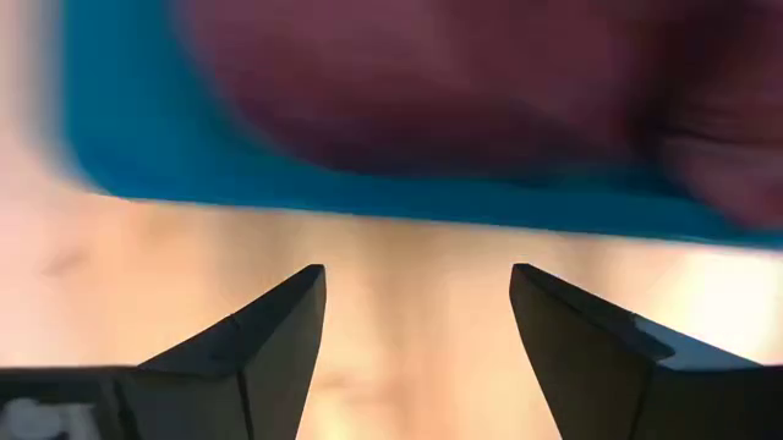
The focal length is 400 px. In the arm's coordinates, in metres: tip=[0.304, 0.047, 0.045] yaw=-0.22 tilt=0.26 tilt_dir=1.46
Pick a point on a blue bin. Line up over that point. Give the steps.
Blue bin: pixel (159, 147)
Spot straight below the gripper: (419, 250)
Gap right in the picture ≈ -0.105 m
Gap up in the picture ≈ 0.042 m
Picture right, in the arm's axes = (cos(yaw), sin(yaw)) = (cos(-0.22), sin(-0.22)) = (0.976, -0.218)
Picture up, in the arm's axes = (-sin(yaw), cos(yaw)) = (0.218, 0.976)
Move = gap right · picture right + gap up · picture up = -0.105 · (0.976, -0.218) + 0.042 · (0.218, 0.976) = (-0.093, 0.064) m
Target = tip + move = (0.304, 0.047) + (-0.093, 0.064) = (0.211, 0.111) m
Distance to move = √((-0.093)² + 0.064²) = 0.113 m
Lined up already (within 0.02 m)? 0.113 ≥ 0.02, so no
